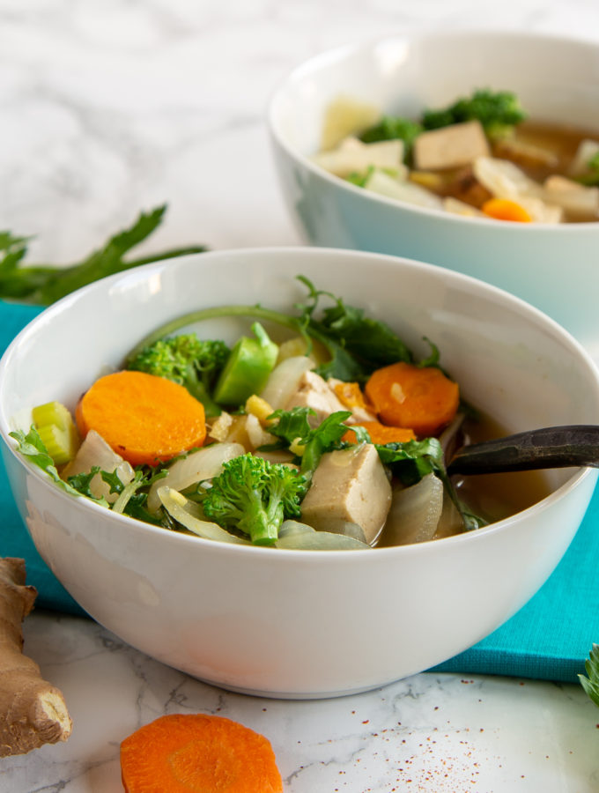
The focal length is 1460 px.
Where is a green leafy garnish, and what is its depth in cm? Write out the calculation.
Position in the image: (331, 331)
Endpoints: (146, 337), (405, 344)
Size in pixels = sqrt((405 - 146)^2 + (344 - 337)^2) = 259 px
Real size ≈ 7.5 cm
Depth = focal length * real size / size in pixels = 1460 * 7.5 / 259 = 42.3 cm
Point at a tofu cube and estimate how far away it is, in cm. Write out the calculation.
Position in the image: (349, 492)
Endpoints: (315, 529), (379, 457)
Size in pixels = sqrt((379 - 315)^2 + (529 - 457)^2) = 96 px
Real size ≈ 2.4 cm
Depth = focal length * real size / size in pixels = 1460 * 2.4 / 96 = 36.5 cm
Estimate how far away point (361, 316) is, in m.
0.42
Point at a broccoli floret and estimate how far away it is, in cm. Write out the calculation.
Position in the image: (255, 497)
Endpoints: (202, 502), (305, 492)
Size in pixels = sqrt((305 - 202)^2 + (502 - 492)^2) = 103 px
Real size ≈ 2.5 cm
Depth = focal length * real size / size in pixels = 1460 * 2.5 / 103 = 35.4 cm
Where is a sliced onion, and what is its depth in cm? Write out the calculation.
Position in the image: (195, 469)
Endpoints: (148, 497), (240, 443)
Size in pixels = sqrt((240 - 148)^2 + (497 - 443)^2) = 107 px
Real size ≈ 2.7 cm
Depth = focal length * real size / size in pixels = 1460 * 2.7 / 107 = 36.8 cm
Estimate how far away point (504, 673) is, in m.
0.36
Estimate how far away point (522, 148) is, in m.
0.55
